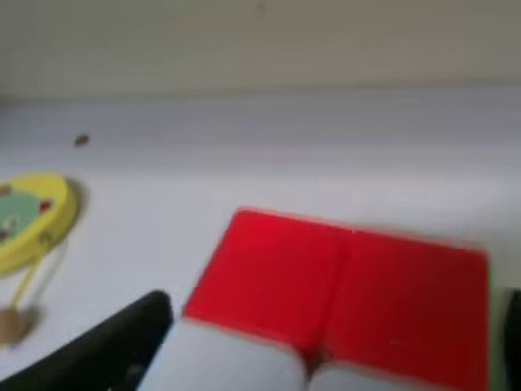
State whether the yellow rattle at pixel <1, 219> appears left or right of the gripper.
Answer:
Left.
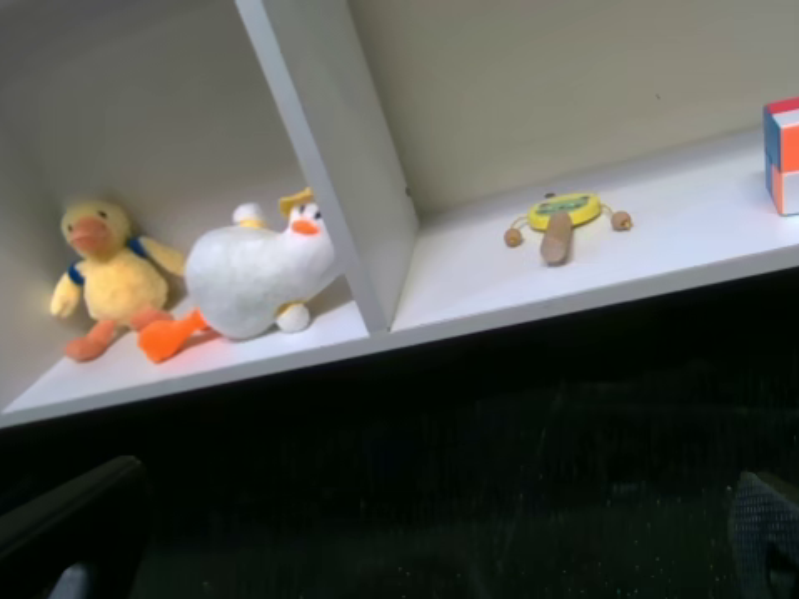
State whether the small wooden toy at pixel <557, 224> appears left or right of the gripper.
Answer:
Right.
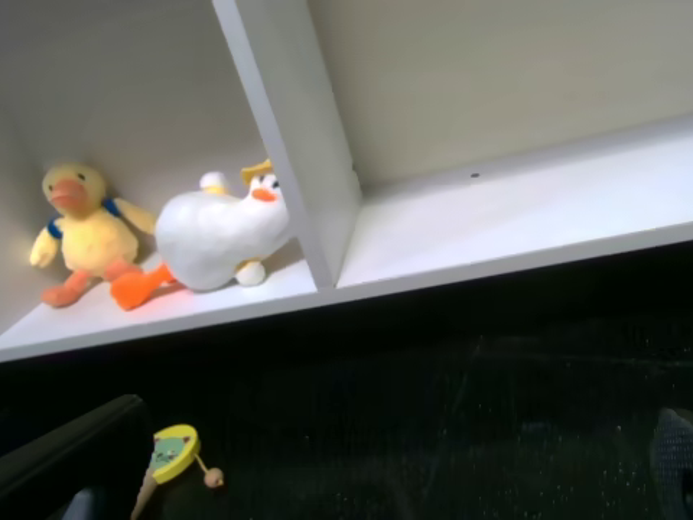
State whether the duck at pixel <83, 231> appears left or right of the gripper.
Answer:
Left.
